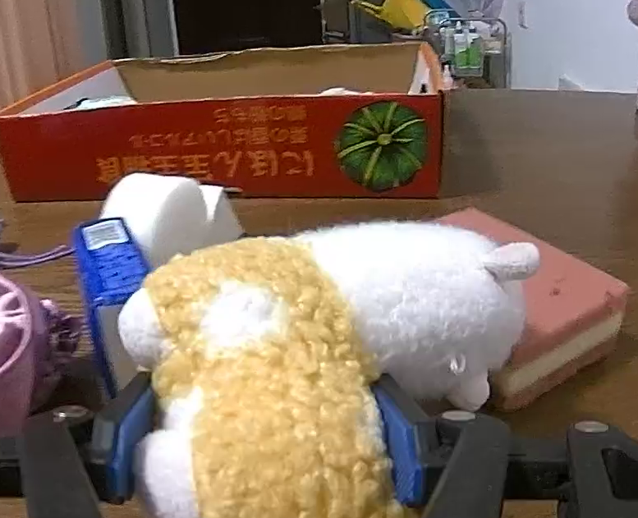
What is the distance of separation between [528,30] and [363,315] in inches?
74.44

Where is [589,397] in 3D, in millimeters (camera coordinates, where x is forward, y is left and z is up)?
(222, -108, -55)

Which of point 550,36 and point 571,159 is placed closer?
point 571,159

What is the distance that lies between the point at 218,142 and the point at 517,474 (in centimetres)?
33.7

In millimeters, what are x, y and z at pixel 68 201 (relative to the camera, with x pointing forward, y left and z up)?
(429, 186, 43)

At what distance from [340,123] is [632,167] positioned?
249 millimetres

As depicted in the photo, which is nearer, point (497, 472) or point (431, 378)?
point (497, 472)

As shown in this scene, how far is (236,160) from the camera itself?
0.399m

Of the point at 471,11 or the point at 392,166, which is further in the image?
the point at 471,11

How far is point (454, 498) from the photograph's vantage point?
0.073m

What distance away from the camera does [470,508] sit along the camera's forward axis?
2.79 inches

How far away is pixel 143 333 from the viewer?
13.2 centimetres

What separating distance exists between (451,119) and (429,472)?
516 millimetres

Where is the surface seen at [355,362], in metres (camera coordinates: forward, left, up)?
(0.128, -0.008, -0.022)

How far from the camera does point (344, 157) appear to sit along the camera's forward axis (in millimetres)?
390

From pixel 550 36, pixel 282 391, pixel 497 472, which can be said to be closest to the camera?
pixel 497 472

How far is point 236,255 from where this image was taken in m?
0.144

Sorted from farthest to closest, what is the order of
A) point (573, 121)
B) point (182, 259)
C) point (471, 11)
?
point (471, 11), point (573, 121), point (182, 259)

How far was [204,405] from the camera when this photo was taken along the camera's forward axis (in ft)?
0.369

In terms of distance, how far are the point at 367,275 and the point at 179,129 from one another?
28.3 centimetres

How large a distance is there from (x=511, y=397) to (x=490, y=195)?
21.3 cm

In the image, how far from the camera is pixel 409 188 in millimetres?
395

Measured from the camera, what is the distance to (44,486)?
71 mm
